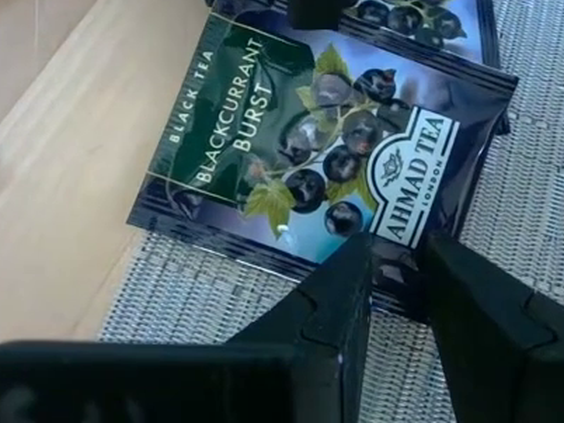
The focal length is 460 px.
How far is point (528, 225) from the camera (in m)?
0.108
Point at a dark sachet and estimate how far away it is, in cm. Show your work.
Location: (327, 137)
Endpoints: (179, 95), (467, 206)
Size in pixels = √((467 - 179)² + (206 - 95)²) = 309 px
Actual size ≈ 7.0 cm
Depth = focal length · actual size / size in pixels = 460 · 7.0 / 309 = 10.4 cm
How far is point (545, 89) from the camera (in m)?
0.121
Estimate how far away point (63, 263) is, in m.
0.097
